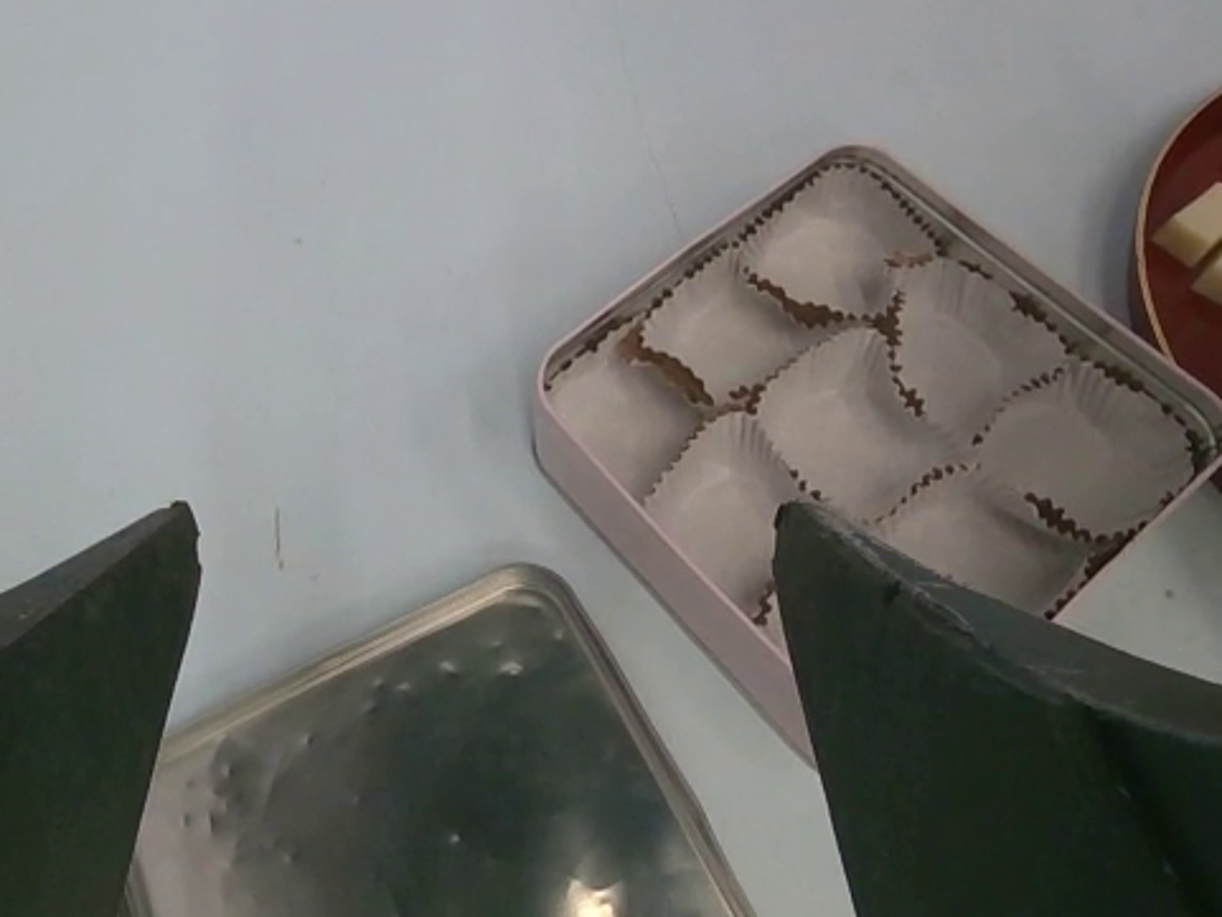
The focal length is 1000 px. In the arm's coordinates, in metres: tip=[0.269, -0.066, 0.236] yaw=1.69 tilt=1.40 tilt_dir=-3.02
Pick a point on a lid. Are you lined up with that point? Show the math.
Lid: pixel (435, 811)
Where the gripper would land if lowered vertically: (523, 784)
Error right in the picture ~ -0.030 m
Error up in the picture ~ -0.008 m
Picture right, in the arm's axes = (cos(yaw), sin(yaw)) = (cos(1.69), sin(1.69)) = (-0.119, 0.993)
Picture up, in the arm's axes = (-sin(yaw), cos(yaw)) = (-0.993, -0.119)
Move = error right * picture right + error up * picture up = -0.030 * (-0.119, 0.993) + (-0.008) * (-0.993, -0.119) = (0.012, -0.029) m
Goal = tip + move = (0.269, -0.066) + (0.012, -0.029) = (0.281, -0.095) m
Length of the move = sqrt(0.012**2 + (-0.029)**2) = 0.031 m
Lined up (within 0.02 m)? 0.031 >= 0.02, so no
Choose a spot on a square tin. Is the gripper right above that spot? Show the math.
Square tin: pixel (664, 582)
Where the gripper would land if lowered vertically: (523, 784)
Error right in the picture ~ 0.051 m
Error up in the picture ~ 0.064 m
Picture right, in the arm's axes = (cos(yaw), sin(yaw)) = (cos(1.69), sin(1.69)) = (-0.119, 0.993)
Picture up, in the arm's axes = (-sin(yaw), cos(yaw)) = (-0.993, -0.119)
Move = error right * picture right + error up * picture up = 0.051 * (-0.119, 0.993) + 0.064 * (-0.993, -0.119) = (-0.070, 0.043) m
Goal = tip + move = (0.269, -0.066) + (-0.070, 0.043) = (0.199, -0.023) m
Length of the move = sqrt((-0.070)**2 + 0.043**2) = 0.082 m
Lined up (within 0.02 m)? 0.082 >= 0.02, so no
